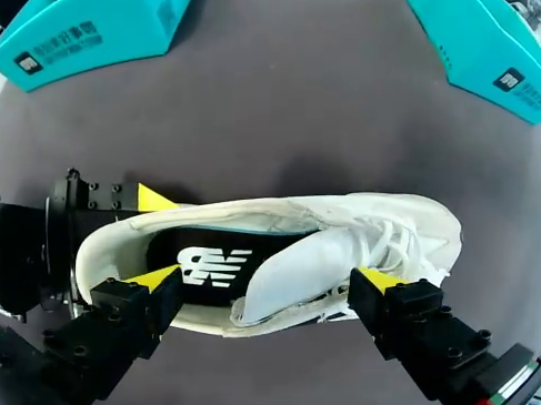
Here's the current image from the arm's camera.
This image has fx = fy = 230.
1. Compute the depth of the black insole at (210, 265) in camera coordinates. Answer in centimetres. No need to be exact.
Around 17 cm.
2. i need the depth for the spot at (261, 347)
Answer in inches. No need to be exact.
Approximately 8 in.
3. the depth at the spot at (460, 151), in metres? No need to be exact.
About 0.23 m.
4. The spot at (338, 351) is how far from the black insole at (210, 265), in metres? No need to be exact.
About 0.15 m.
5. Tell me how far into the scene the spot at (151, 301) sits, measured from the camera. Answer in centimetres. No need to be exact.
8 cm or so.
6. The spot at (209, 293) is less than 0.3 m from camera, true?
Yep
